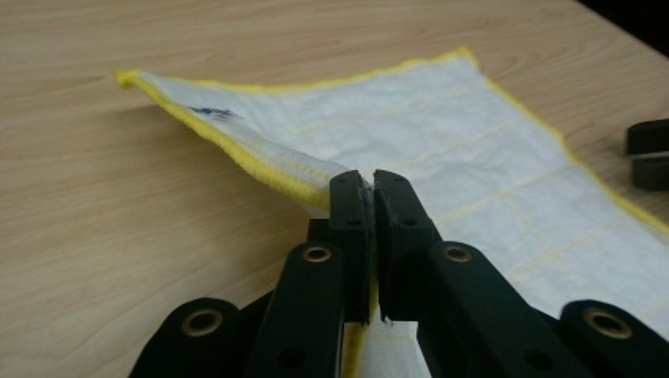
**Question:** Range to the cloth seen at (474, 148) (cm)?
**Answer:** 23.6 centimetres

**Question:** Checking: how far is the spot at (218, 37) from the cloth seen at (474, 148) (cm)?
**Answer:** 20.7 centimetres

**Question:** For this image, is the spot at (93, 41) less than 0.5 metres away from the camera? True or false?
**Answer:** true

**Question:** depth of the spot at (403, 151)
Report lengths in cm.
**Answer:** 22.2 centimetres

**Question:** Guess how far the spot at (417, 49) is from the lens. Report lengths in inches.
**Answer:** 12.0 inches

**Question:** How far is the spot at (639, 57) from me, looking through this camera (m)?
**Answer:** 0.386 metres

